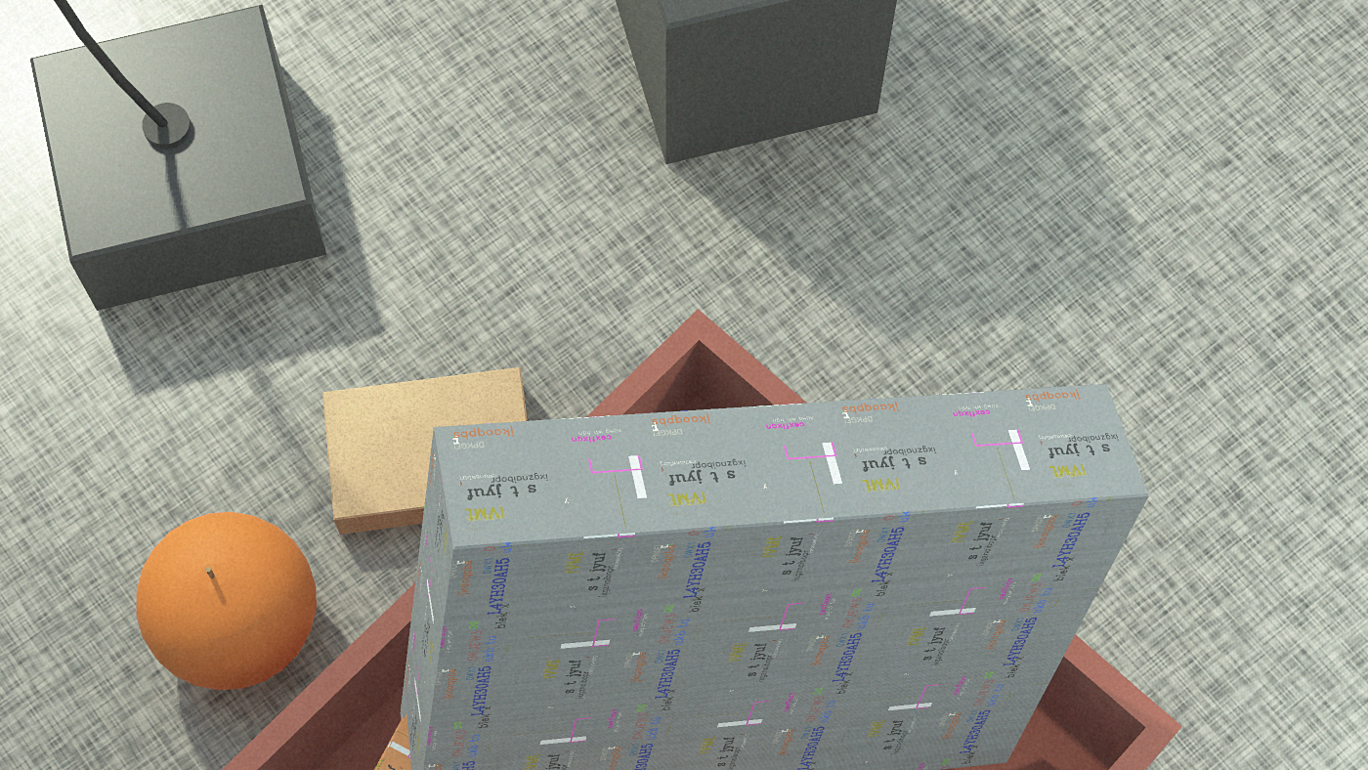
Let me know the depth of the box seen at (x=399, y=440). I need it in centimeters. Answer in a sentence.
=> The camera's distance to the box seen at (x=399, y=440) comes out to 116.3 centimeters.
How much distance lies between the box seen at (x=399, y=440) and the spot at (x=338, y=767), point to point (centimeters)? Reply in plain English.
=> Straight-line distance, the box seen at (x=399, y=440) to the spot at (x=338, y=767): 16.3 centimeters.
From this vantage point, how far off is the spot at (x=274, y=634) (centimeters)? Tell me briefly.
=> The spot at (x=274, y=634) is at a depth of 108.6 centimeters.
Is it the spot at (x=731, y=534) or the spot at (x=968, y=196) that's closer to the camera? Use a full sentence.
=> Of the spot at (x=968, y=196) and the spot at (x=731, y=534), the one nearer the lens is the spot at (x=731, y=534).
What's the camera's distance to the spot at (x=253, y=261) (centimeters)? Tell me briefly.
=> The depth of the spot at (x=253, y=261) is 120.9 centimeters.
From this vantage point, how far off is the spot at (x=277, y=557) (centimeters)? Use a full sentence.
=> The z-distance from the camera to the spot at (x=277, y=557) is 109.3 centimeters.
The spot at (x=1202, y=151) — depth (centimeters)? Use a full sentence.
=> Along the camera's viewing axis, the spot at (x=1202, y=151) is 125.3 centimeters out.
